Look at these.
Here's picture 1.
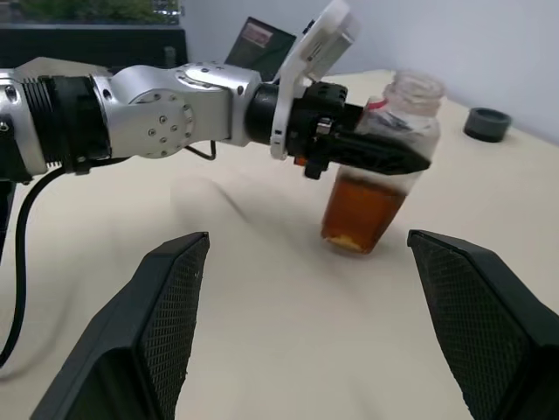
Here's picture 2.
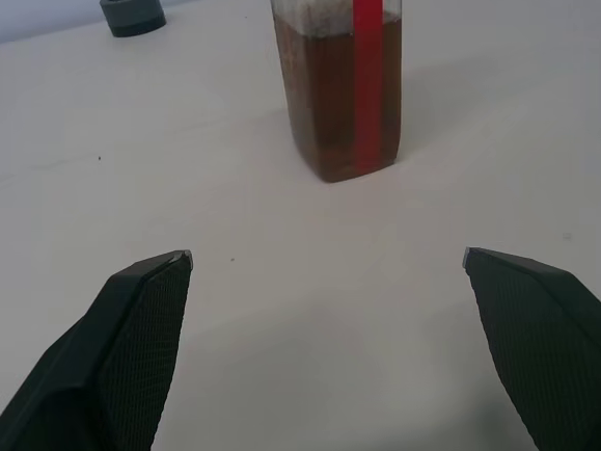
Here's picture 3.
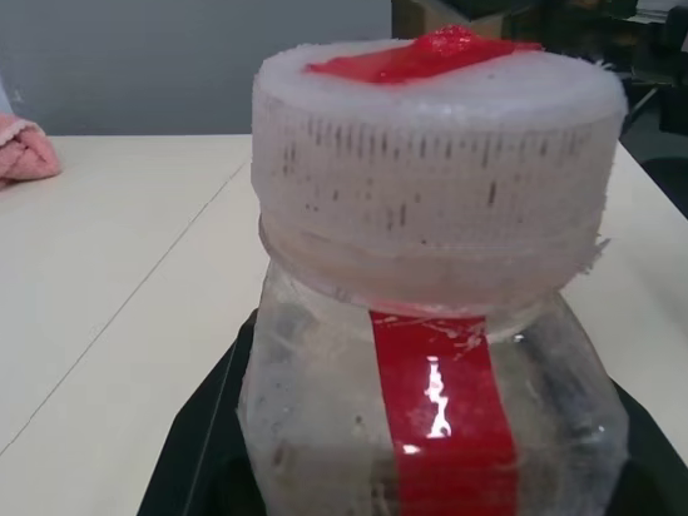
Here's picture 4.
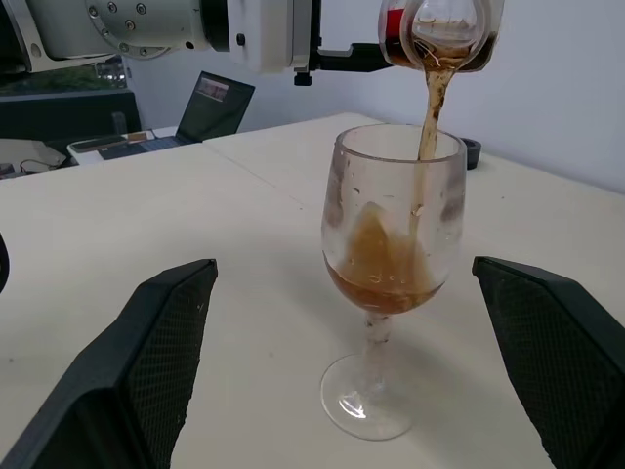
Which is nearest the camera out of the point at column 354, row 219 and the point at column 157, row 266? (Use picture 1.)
The point at column 157, row 266 is nearer the lens.
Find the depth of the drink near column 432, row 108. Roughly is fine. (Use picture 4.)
19 cm or so.
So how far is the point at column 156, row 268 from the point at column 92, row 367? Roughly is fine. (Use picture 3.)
Roughly 11 cm in a straight line.
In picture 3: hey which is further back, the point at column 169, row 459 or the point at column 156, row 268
the point at column 156, row 268
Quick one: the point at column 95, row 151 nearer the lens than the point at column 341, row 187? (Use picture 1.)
yes
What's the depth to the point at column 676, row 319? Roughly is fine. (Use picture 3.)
That's 29 cm.
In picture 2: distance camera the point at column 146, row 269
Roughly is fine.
It's roughly 8 cm from the lens.
